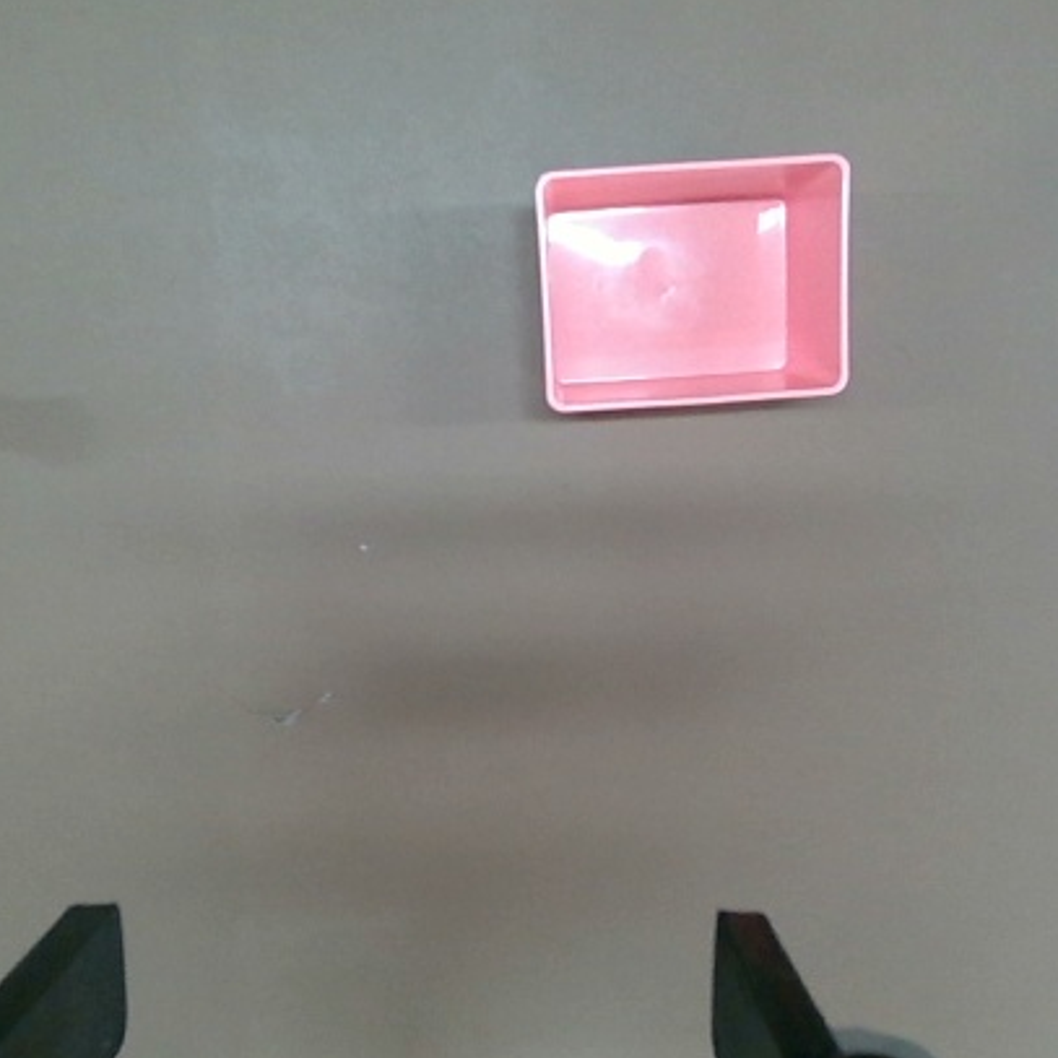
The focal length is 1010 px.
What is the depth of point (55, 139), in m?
0.510
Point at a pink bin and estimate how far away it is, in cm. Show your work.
Location: (692, 279)
Endpoints: (543, 293), (846, 274)
Size in pixels = √((846 - 543)² + (293 - 274)²) = 304 px
Real size ≈ 15.2 cm
Depth = focal length × real size / size in pixels = 1010 × 15.2 / 304 = 50.5 cm
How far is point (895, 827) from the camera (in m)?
0.605
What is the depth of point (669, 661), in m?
0.579
